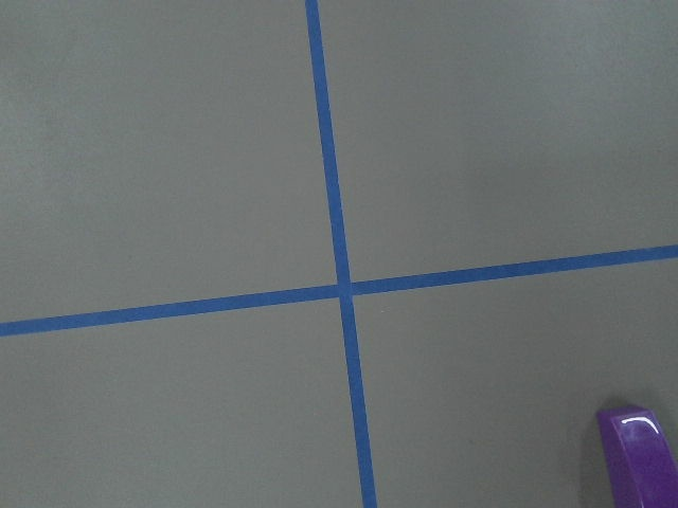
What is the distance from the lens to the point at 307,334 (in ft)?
1.207

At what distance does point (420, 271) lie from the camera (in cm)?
37.3

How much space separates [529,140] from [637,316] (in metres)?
0.157

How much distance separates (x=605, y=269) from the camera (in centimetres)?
37.4

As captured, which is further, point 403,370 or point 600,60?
point 600,60

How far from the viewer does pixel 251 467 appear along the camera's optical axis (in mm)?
358

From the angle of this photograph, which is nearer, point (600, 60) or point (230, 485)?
point (230, 485)

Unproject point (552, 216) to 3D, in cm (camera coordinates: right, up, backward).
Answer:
(16.3, 3.1, -37.8)

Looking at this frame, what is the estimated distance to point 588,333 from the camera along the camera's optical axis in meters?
0.369

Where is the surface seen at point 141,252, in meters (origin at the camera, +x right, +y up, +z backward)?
(-0.150, 0.003, -0.373)

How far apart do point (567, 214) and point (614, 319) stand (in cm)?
8.6

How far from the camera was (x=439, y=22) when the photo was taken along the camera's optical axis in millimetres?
394

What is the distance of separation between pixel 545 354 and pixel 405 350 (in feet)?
0.342

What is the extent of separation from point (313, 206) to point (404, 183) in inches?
2.85

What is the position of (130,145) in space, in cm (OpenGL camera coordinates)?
(-16.2, 8.7, -38.2)

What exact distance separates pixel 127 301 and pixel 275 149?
0.526ft

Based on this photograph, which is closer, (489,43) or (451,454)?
(451,454)

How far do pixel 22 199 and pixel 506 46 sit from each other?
39.7 cm

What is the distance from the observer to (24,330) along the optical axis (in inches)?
14.44

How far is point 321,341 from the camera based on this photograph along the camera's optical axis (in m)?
0.367

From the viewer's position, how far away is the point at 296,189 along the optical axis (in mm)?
379
